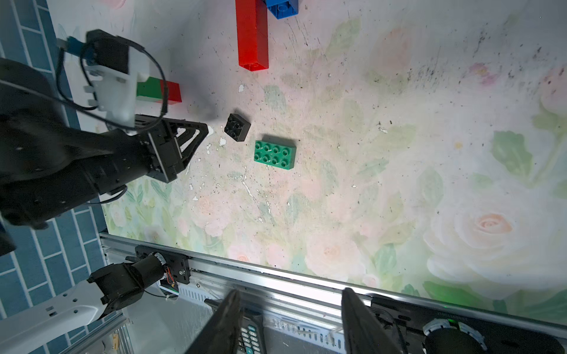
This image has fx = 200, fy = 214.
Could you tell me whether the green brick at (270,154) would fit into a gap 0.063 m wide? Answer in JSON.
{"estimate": true}
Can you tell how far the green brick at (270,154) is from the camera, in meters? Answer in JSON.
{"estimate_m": 0.314}
